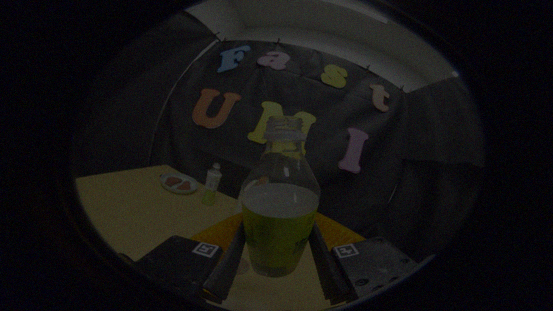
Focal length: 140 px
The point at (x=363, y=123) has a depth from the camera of 30.6 inches.
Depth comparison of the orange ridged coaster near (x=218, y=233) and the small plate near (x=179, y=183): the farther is the small plate.
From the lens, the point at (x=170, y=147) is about 29.1 inches away.
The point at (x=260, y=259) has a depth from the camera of 3.8 inches.
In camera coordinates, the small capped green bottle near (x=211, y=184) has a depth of 20.0 inches.
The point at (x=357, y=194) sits 30.0 inches from the camera.
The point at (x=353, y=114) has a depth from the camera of 30.7 inches.
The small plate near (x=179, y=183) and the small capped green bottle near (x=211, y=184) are 9.9 inches apart.
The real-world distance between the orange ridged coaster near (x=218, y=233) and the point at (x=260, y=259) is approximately 2.0 inches.
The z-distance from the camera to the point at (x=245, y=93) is 30.5 inches.
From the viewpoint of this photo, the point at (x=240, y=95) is 30.4 inches away.
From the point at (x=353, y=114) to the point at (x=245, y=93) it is 28.2 inches.
